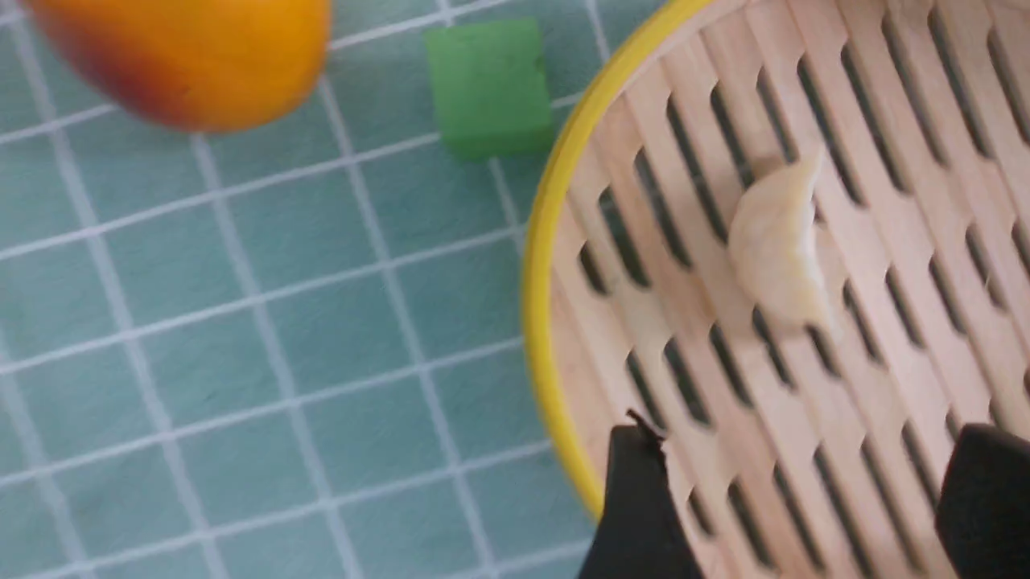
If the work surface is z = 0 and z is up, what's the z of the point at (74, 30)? about 70 millimeters
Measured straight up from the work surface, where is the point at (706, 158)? about 27 millimeters
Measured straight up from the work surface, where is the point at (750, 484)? about 28 millimeters
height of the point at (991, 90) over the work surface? about 27 millimeters
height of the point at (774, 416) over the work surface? about 27 millimeters
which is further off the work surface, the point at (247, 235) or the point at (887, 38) the point at (887, 38)
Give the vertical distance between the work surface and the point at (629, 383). about 30 millimeters
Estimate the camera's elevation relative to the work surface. about 247 millimeters
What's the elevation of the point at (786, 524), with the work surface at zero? about 29 millimeters
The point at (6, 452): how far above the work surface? about 0 millimeters
